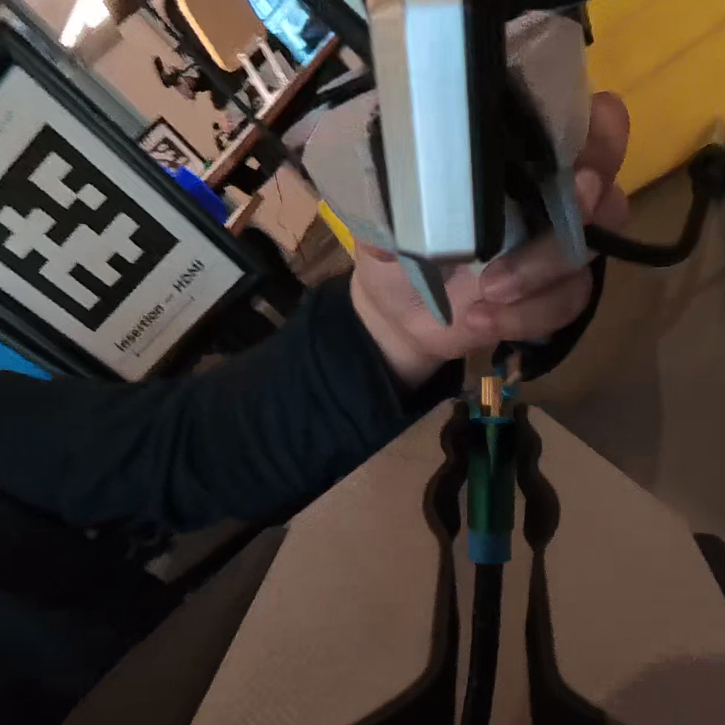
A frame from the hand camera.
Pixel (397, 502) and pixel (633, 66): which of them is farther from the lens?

pixel (633, 66)

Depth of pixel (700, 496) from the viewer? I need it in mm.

183

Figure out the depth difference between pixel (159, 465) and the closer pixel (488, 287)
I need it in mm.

231

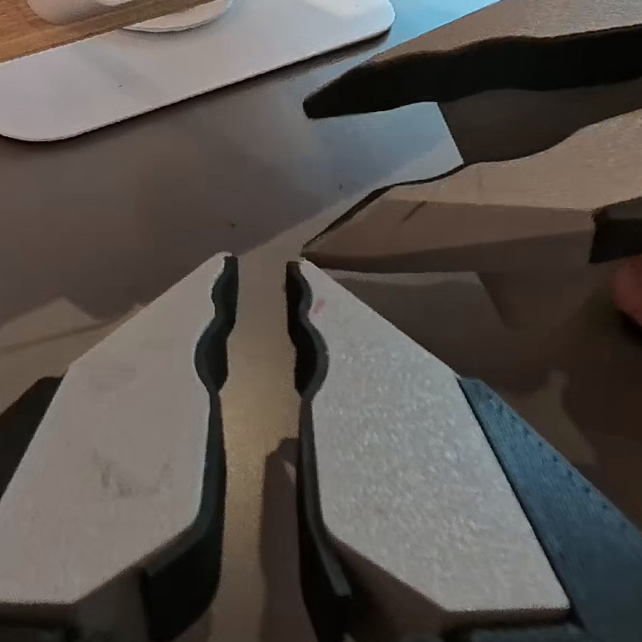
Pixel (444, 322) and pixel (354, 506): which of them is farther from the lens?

pixel (444, 322)

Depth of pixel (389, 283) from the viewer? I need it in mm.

232

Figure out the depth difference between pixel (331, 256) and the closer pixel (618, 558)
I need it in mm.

77

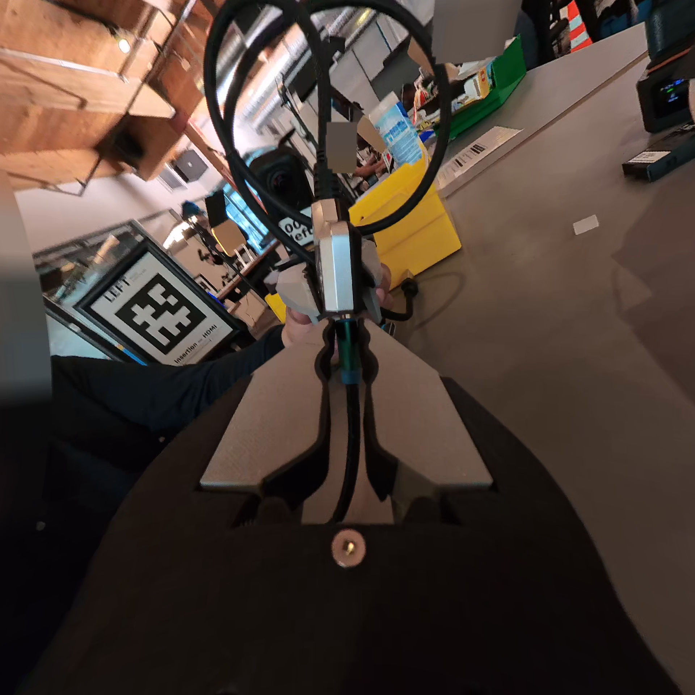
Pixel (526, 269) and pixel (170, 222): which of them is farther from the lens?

pixel (170, 222)

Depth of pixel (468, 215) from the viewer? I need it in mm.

431

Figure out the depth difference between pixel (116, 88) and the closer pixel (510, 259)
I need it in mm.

3106

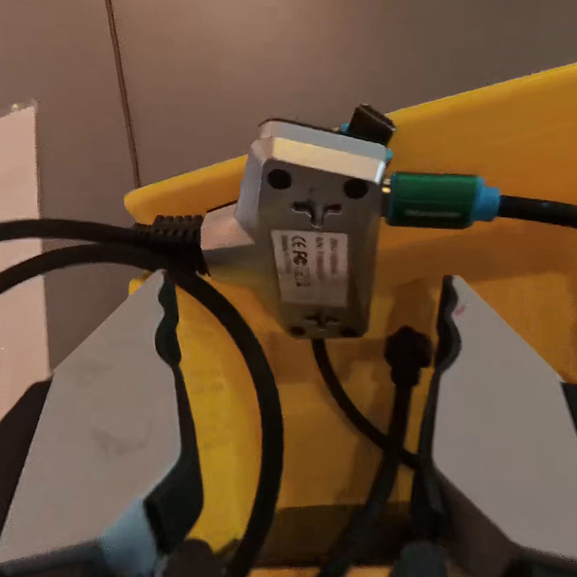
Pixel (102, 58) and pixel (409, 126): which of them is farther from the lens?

pixel (102, 58)

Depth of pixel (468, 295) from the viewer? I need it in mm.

114

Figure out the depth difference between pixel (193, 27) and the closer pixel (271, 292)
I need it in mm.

144

